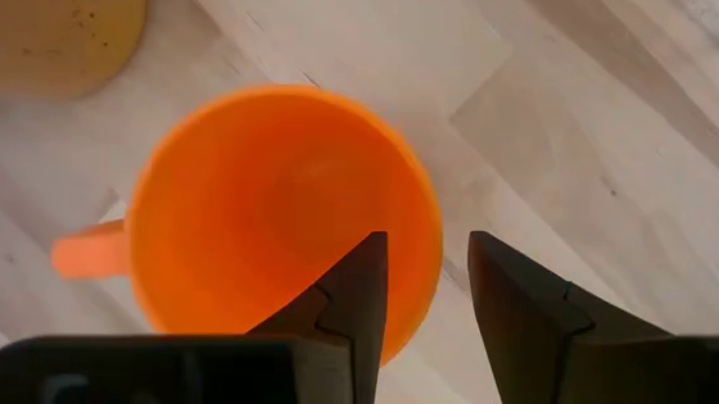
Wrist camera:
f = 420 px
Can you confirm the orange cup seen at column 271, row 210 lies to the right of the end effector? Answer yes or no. No
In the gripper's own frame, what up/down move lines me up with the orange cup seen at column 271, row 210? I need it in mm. You'd move 23 millimeters down.
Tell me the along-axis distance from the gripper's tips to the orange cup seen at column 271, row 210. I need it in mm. I'd say 70 millimeters.
